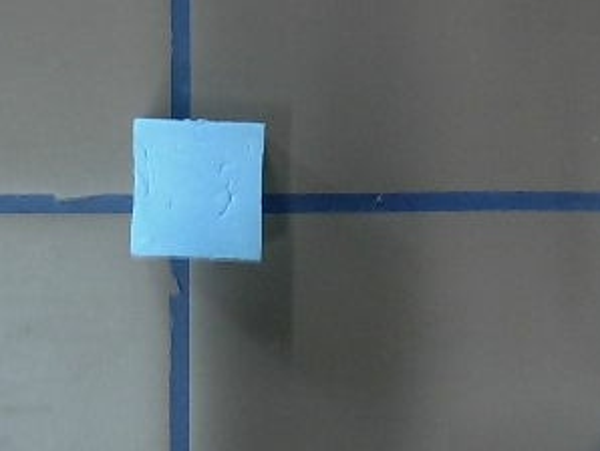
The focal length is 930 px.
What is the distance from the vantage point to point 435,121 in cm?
48.2

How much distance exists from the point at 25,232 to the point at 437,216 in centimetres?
21.0

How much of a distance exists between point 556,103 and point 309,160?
0.127 metres

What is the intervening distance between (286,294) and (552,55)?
0.178m

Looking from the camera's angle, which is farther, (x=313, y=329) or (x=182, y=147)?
(x=313, y=329)

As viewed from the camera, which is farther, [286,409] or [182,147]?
[286,409]

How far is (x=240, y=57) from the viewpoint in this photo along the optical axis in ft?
1.535

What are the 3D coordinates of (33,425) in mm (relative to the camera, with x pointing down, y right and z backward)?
(104, -138, -471)

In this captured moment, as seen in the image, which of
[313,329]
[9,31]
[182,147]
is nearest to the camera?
[182,147]

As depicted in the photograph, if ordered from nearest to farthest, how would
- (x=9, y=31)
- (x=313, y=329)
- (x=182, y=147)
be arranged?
1. (x=182, y=147)
2. (x=9, y=31)
3. (x=313, y=329)

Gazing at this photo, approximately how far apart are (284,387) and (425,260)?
9.7 cm

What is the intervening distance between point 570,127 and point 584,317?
9.7 centimetres

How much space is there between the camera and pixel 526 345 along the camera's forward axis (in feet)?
1.634

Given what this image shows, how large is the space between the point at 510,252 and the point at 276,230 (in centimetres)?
11.9

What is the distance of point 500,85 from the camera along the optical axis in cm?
48.4

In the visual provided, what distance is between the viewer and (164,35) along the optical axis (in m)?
0.462

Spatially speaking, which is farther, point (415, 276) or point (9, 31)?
point (415, 276)

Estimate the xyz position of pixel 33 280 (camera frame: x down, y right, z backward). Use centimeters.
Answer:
(2.8, -13.6, -46.5)

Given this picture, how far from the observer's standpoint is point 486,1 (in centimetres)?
48.0

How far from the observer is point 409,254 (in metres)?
0.487

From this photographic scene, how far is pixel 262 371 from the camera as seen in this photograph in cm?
48.3

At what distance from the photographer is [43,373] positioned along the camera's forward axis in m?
0.470

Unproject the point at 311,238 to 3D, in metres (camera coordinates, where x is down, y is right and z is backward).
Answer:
(0.007, 0.005, -0.480)
